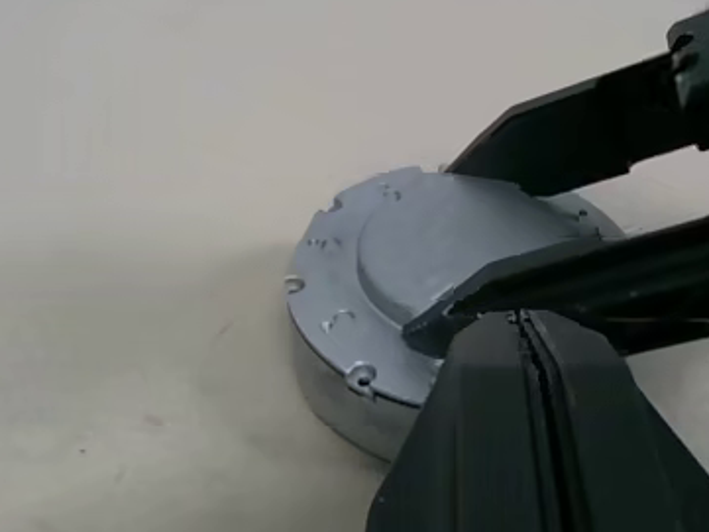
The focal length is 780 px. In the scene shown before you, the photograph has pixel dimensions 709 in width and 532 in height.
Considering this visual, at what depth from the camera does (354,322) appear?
0.18 m

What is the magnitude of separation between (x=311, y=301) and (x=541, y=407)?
11.8 centimetres

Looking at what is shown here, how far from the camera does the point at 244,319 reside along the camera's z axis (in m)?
0.22

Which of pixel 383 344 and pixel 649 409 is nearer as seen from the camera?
pixel 649 409

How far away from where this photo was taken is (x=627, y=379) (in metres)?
0.07

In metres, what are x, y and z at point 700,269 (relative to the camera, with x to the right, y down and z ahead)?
(0.061, 0.001, 0.130)

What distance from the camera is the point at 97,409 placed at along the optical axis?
7.75 inches

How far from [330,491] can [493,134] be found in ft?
0.32

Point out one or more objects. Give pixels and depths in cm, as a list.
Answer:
- motor housing (340, 389): 17.5 cm

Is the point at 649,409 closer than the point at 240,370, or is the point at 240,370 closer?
the point at 649,409

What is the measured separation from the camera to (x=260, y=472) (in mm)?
185

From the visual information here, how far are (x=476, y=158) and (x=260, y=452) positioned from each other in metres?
0.09

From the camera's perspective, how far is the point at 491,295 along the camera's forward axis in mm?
150

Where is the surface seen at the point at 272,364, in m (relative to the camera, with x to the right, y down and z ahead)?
(-0.021, 0.026, 0.212)

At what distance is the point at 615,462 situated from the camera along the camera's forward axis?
6.3 centimetres

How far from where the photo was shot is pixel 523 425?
0.224 ft

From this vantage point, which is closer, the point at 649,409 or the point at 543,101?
the point at 649,409
